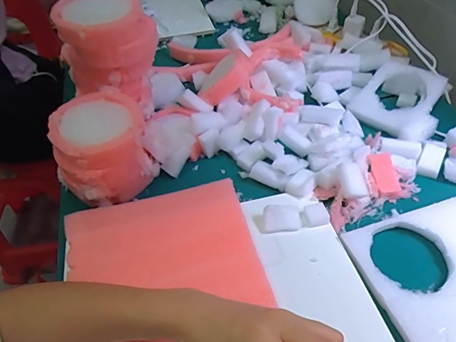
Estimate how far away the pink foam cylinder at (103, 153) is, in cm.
45.6
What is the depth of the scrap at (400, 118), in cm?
57.2
